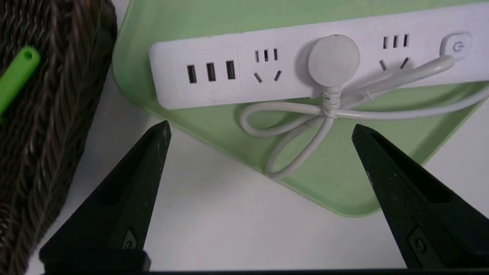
A curtain drawn across the picture starting from the right side would cover which first, the power button at (457, 41) or the round white plug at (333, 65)?
the power button
If only the left half of the picture were blacked out, would the round white plug be mostly blacked out too?
no
Nudging the power button at (457, 41) so it sits further from the image's vertical centre line means moving it which way, left or right?
right
